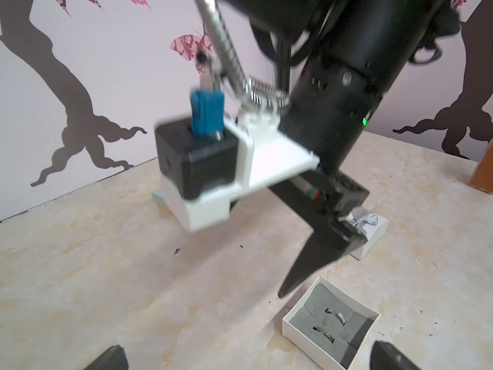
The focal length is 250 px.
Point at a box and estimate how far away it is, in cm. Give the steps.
Location: (311, 340)
Edges: (309, 357), (349, 295)
Size in pixels = sqrt((349 - 309)^2 + (357 - 295)^2) = 74 px
Actual size: about 7.7 cm
Distance = focal length * actual size / size in pixels = 250 * 7.7 / 74 = 26.0 cm
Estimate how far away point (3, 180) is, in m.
0.462
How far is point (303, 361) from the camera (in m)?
0.262
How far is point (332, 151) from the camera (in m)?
0.175
